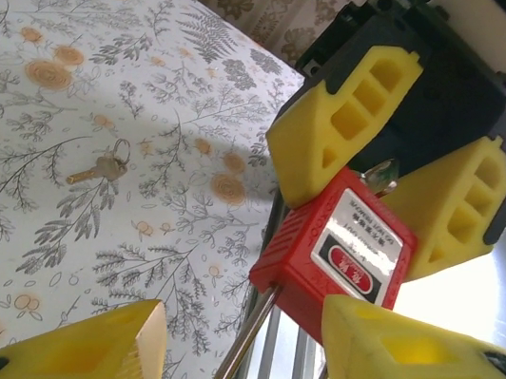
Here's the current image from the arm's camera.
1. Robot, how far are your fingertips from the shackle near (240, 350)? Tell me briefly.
About 0.9 centimetres from the shackle near (240, 350).
